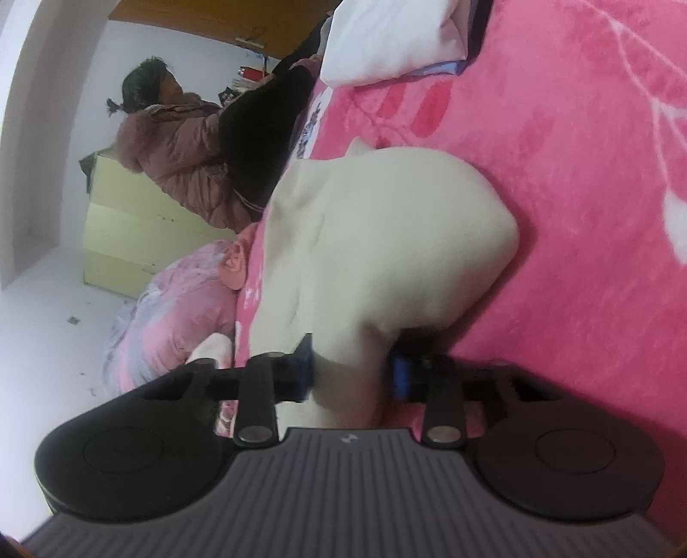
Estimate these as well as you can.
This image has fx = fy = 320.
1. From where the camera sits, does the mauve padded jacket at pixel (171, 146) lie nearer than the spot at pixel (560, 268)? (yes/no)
No
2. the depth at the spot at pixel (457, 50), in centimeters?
About 15.4 centimeters
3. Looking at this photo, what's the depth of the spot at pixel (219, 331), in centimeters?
About 77.8 centimeters
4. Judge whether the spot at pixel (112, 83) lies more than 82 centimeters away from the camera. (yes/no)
Yes
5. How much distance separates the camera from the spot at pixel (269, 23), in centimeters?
About 166.4 centimeters
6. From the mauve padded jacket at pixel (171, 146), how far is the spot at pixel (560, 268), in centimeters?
About 94.3 centimeters
